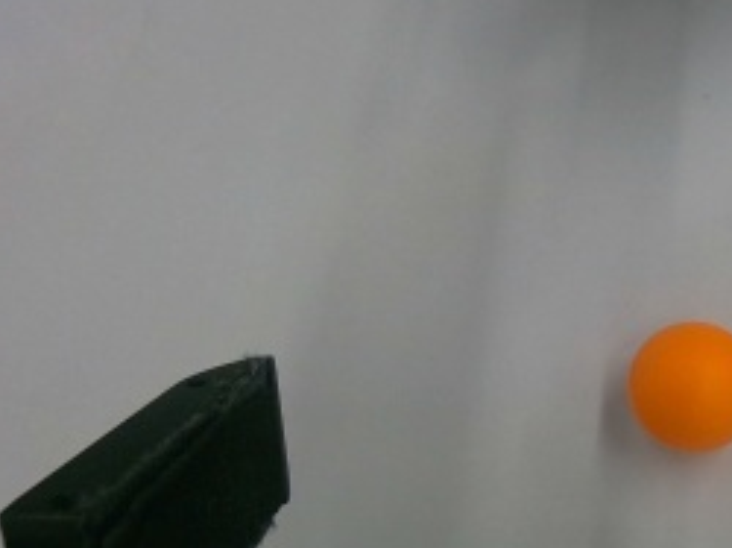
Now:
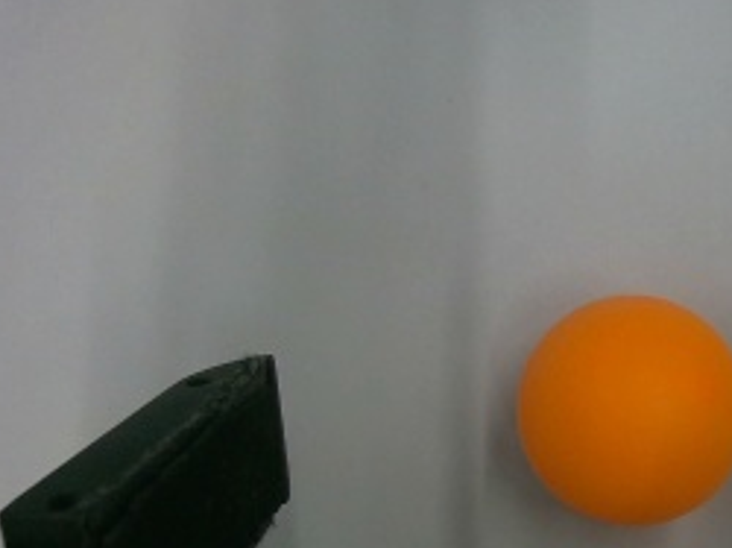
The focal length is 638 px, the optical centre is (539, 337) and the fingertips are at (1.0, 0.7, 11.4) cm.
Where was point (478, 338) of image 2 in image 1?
[590, 351]
